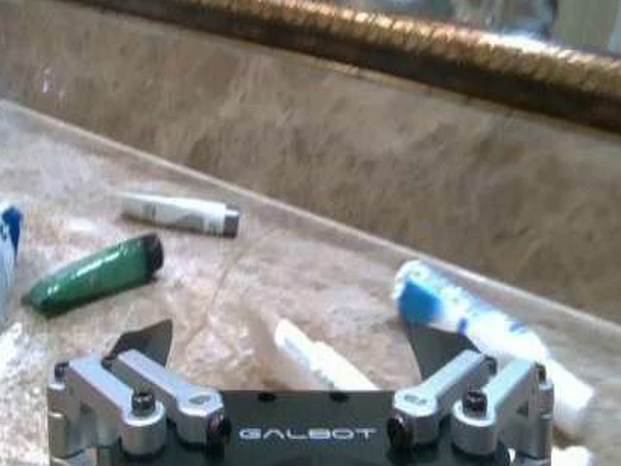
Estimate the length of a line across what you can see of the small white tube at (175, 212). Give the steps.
Physical size ~ 11.4 cm
Opposite edges: (123, 205), (239, 221)
Size in pixels = sqrt((239 - 123)**2 + (221 - 205)**2) = 117 px
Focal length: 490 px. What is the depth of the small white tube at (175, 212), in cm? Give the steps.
Distance = focal length * physical size / size in pixels = 490 * 11.4 / 117 = 47.7 cm
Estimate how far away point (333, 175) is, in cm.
53.9
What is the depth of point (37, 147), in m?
0.61
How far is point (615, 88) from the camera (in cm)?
42.6
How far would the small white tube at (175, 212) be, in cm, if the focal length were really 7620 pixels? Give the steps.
Distance = focal length * physical size / size in pixels = 7620 * 11.4 / 117 = 742.5 cm
